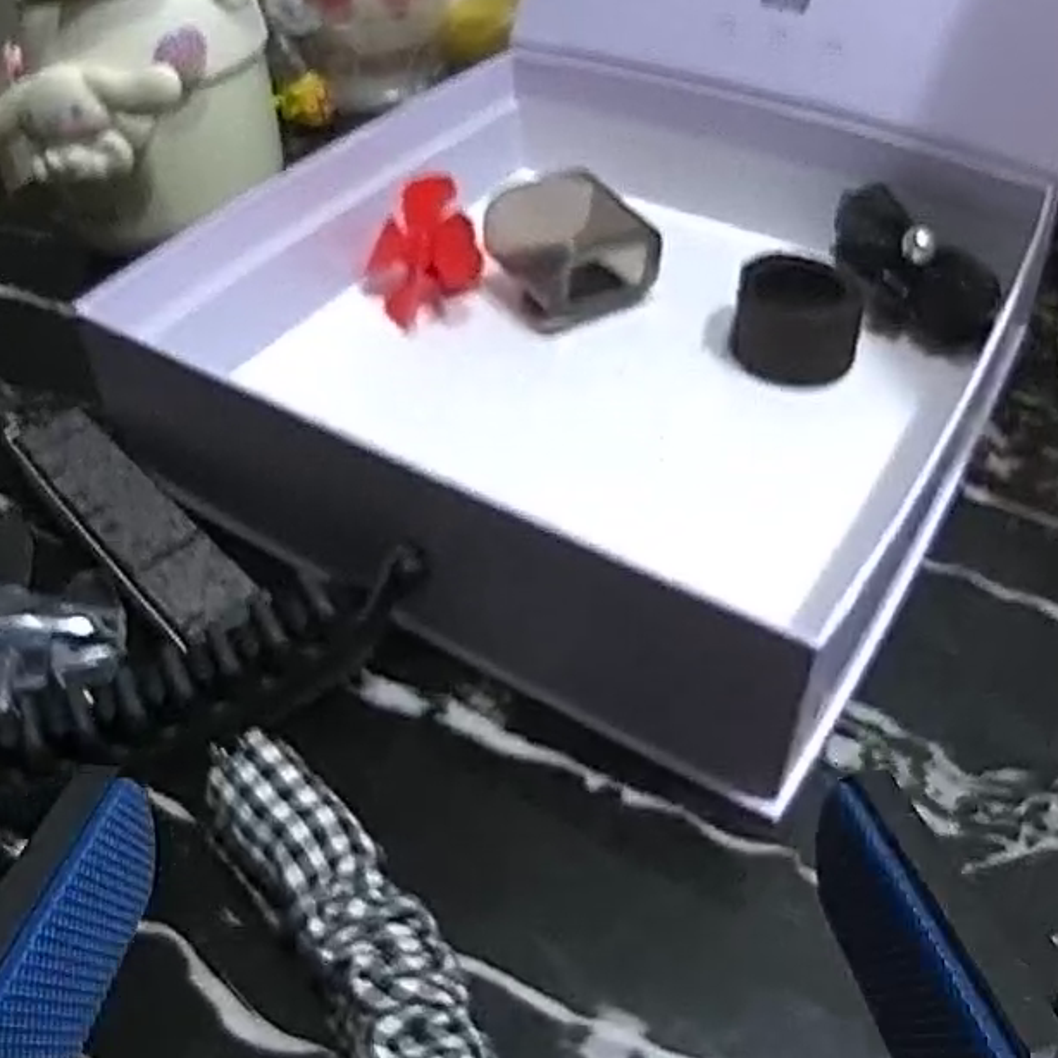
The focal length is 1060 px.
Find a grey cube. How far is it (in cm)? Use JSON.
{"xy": [569, 257], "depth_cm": 33.3}
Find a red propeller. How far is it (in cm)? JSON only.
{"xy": [423, 248], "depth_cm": 35.2}
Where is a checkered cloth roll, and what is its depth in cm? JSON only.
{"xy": [405, 972], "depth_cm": 16.9}
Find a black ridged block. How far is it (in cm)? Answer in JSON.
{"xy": [147, 524], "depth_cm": 27.5}
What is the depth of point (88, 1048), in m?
0.19
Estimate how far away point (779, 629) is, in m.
0.19
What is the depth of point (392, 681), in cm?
25.7
